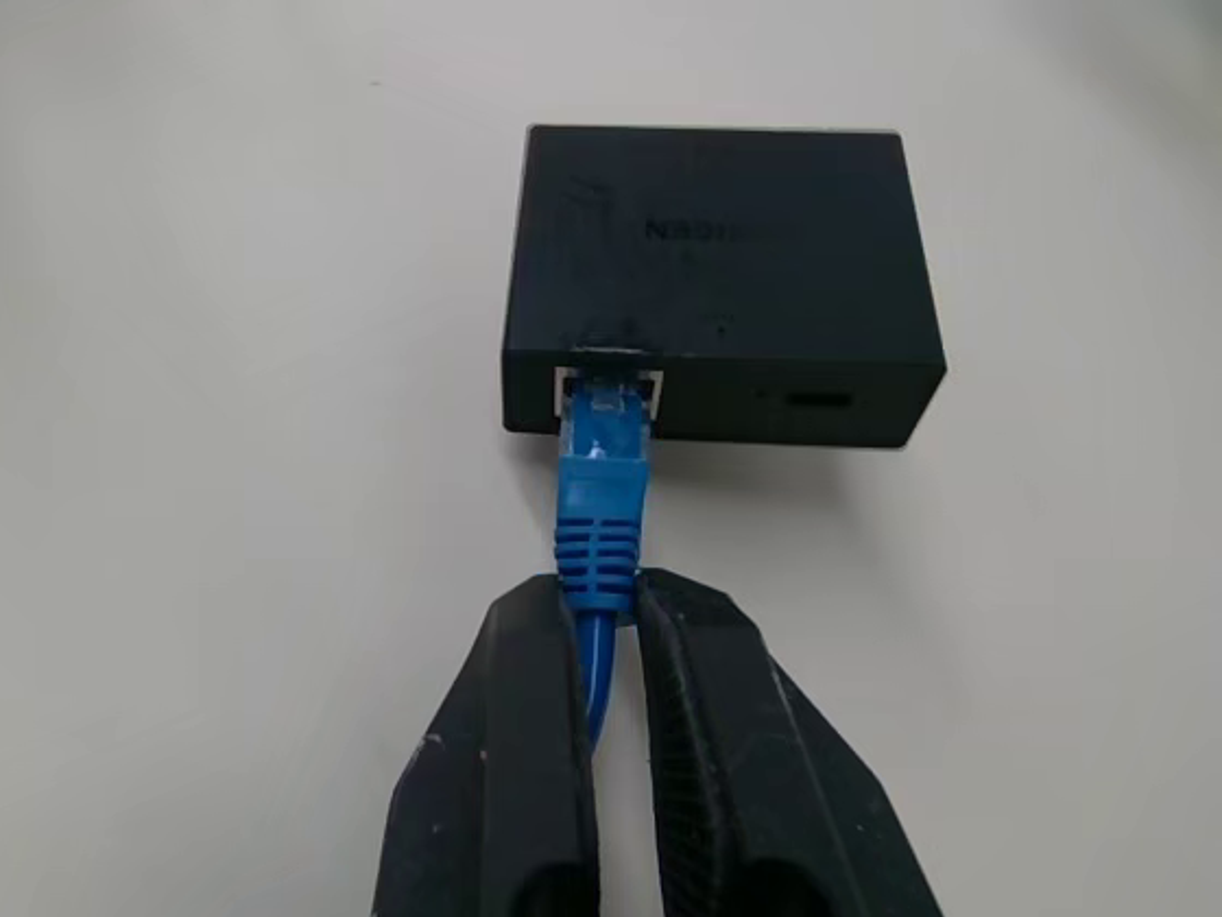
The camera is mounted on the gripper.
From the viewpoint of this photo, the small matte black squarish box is 10.3 cm away.
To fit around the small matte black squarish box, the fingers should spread 5.1 cm.
